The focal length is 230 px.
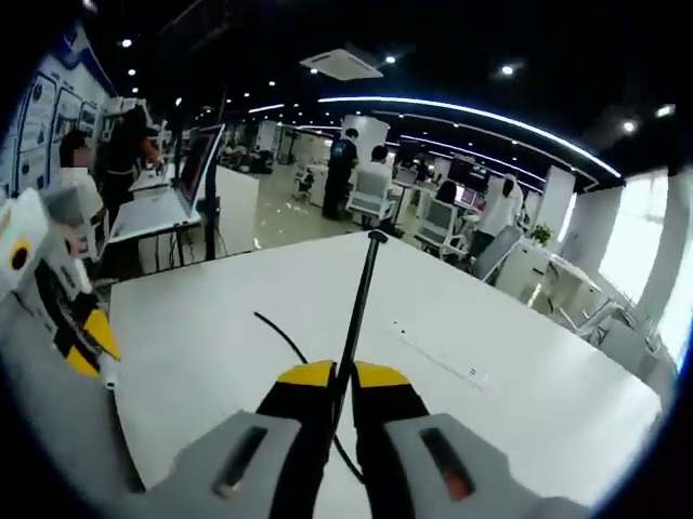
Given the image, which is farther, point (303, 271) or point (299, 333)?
point (303, 271)

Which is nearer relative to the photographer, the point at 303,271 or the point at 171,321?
the point at 171,321

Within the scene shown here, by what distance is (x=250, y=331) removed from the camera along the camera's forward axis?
1.373 feet

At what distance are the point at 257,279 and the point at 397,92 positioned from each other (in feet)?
14.679

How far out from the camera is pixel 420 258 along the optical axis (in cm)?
97.1

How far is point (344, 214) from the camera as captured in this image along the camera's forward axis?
392.6 centimetres

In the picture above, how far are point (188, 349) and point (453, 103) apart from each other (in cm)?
456.3

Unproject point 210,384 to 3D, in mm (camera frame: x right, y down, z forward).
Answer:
(-220, 198, 284)

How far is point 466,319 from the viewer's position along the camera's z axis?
59.9 cm

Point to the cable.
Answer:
[285,338]

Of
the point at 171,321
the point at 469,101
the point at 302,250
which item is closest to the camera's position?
the point at 171,321

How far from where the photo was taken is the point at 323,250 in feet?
2.744

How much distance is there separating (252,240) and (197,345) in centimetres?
194.0

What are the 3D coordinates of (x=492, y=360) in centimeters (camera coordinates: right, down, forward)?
(36.2, 24.4, 44.7)

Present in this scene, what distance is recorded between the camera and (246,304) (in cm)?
48.6

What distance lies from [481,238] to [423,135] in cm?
370.4

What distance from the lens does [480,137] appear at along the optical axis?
3938 mm

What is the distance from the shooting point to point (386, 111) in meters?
4.551
